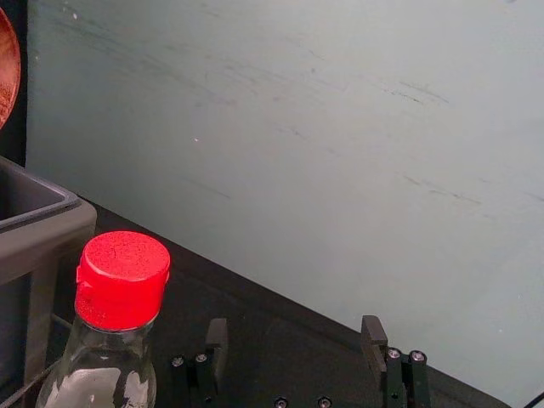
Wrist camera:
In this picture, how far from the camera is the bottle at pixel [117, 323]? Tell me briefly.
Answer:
I'd say 10.8 cm.
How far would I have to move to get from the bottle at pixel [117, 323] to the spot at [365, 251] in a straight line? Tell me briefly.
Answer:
About 60.5 cm.
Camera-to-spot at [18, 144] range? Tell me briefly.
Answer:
Roughly 77.6 cm.
